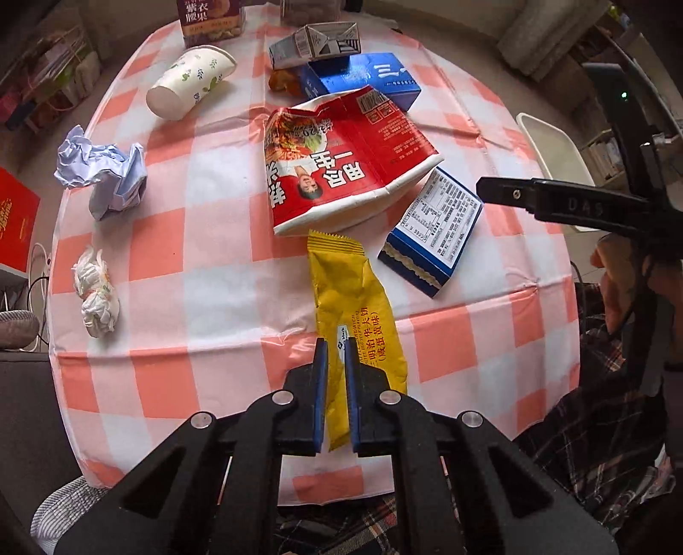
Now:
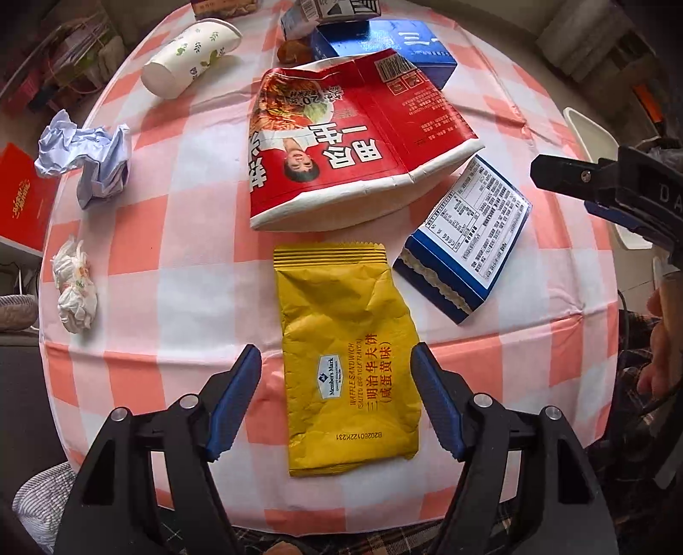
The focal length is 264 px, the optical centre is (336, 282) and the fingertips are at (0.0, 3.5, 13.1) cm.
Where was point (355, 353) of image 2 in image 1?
[356, 323]
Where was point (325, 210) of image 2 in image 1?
[328, 219]
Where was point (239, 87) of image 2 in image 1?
[237, 112]
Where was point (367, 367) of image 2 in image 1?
[365, 334]
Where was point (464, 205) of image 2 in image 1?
[429, 207]
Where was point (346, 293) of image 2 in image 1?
[350, 274]
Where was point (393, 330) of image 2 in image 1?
[377, 303]
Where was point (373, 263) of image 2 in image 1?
[358, 254]
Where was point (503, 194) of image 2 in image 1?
[459, 196]
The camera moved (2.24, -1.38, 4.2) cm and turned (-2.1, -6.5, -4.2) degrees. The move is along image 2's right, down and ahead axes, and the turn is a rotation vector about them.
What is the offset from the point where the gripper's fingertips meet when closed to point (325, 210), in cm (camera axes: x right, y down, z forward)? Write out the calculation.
Same point in image 1: (328, 219)
Lens distortion: small
Without the rotation = (328, 219) rotated by (2.1, 6.5, 4.2) degrees = (363, 209)
Disparity in x = 363 - 325 = 38 px
Pixels from centre = 363 - 336 = 27 px
Depth = (focal length * move right - pixels from centre * move ahead) / disparity = (264 * 2.24 - 27 * 4.2) / 38 = (591.36 - 113.4) / 38 = 477.96 / 38 = 12.6 cm
Right of the camera ~ -0.5 cm
Down from the camera ~ -3.6 cm
From the fingertips = (right, down, depth) - fingertips = (-0.5, -3.6, 12.6) - (0.0, 3.5, 13.1) = (-0.5, -7.1, -0.5) cm
Is that point where the fingertips would close? no
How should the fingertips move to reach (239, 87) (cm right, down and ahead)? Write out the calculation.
Same point in image 1: (237, 112)
Lens distortion: too large to triangulate
Depth ~ 16.9 cm
Right of the camera ~ -8.3 cm
Down from the camera ~ -16.8 cm
From the fingertips = (right, down, depth) - fingertips = (-8.3, -16.8, 16.9) - (0.0, 3.5, 13.1) = (-8.3, -20.3, 3.8) cm
Is that point where the fingertips would close? no
